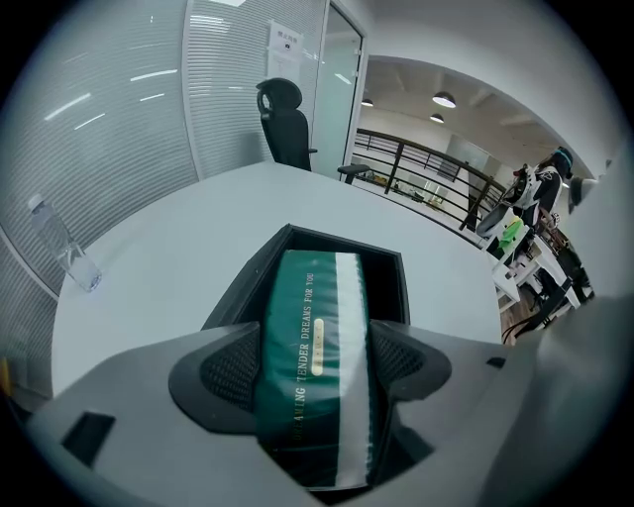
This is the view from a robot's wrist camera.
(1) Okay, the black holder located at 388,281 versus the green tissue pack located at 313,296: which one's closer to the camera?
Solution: The green tissue pack.
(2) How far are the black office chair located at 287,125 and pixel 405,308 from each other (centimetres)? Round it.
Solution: 81 centimetres.
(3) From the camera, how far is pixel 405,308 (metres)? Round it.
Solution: 0.10 metres.
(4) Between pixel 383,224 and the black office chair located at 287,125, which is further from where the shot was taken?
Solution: The black office chair located at 287,125.
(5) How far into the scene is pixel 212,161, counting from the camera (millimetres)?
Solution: 689 millimetres.
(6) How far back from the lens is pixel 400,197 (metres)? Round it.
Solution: 2.24 metres.
